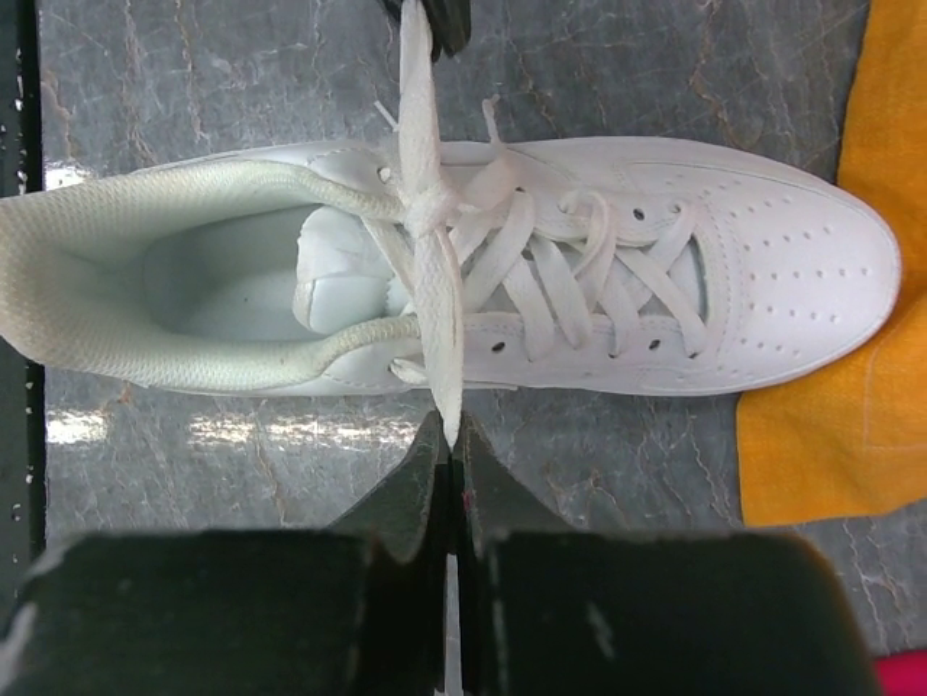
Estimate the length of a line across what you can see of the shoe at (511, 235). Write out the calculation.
Actual size ≈ 23.5 cm
Edge pixels: (150, 169), (891, 305)
Apparent size = √((891 − 150)² + (305 − 169)²) = 753 px
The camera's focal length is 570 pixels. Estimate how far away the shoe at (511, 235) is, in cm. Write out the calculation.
Distance from the camera = focal length × actual size ÷ apparent size = 570 × 23.5 ÷ 753 = 17.8 cm
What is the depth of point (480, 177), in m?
0.15
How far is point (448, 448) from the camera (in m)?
0.12
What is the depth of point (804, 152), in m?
0.23
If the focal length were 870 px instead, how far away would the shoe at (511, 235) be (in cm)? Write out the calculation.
Distance from the camera = focal length × actual size ÷ apparent size = 870 × 23.5 ÷ 753 = 27.2 cm
